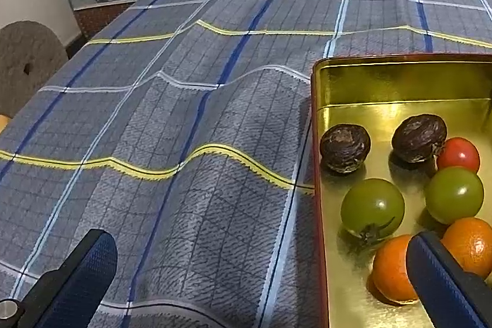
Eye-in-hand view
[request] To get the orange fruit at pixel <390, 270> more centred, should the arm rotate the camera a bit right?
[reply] yes
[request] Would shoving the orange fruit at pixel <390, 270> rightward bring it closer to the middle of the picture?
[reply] no
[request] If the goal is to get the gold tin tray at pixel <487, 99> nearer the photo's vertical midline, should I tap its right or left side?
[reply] right
